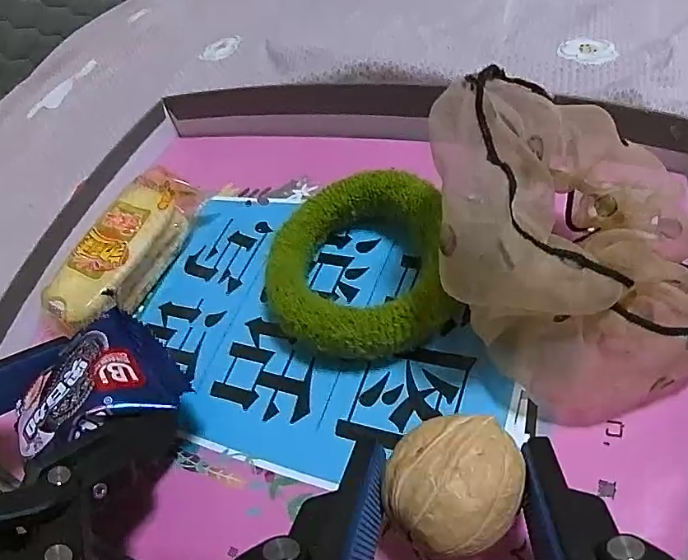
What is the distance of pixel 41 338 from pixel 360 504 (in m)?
0.202

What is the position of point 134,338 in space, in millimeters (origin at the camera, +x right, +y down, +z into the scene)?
(-73, 18, 162)

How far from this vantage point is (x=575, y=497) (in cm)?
8.4

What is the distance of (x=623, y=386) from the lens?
0.124 m

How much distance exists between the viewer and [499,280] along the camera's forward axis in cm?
12.6

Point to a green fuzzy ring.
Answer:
[357,274]

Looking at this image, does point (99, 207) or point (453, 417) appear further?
point (99, 207)

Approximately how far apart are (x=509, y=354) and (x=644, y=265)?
4.7cm

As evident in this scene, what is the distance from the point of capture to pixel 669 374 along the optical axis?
4.70 inches

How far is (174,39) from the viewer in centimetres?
42.3

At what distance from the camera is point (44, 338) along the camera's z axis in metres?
0.219

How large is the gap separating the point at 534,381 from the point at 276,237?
106 millimetres

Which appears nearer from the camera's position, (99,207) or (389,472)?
(389,472)

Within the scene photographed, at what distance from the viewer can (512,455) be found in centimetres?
10.0

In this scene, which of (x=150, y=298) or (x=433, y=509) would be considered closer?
(x=433, y=509)

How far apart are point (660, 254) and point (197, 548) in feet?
0.552

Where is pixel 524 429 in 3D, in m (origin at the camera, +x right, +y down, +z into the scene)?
(0.053, 0.044, 0.138)

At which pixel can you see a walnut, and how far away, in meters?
(453, 485), 0.094 meters

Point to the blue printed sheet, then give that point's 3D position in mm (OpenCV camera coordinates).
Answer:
(262,356), at (-30, 27, 179)

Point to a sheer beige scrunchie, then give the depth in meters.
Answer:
(569,257), 0.118 meters

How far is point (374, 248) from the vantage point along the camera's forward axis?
0.199m
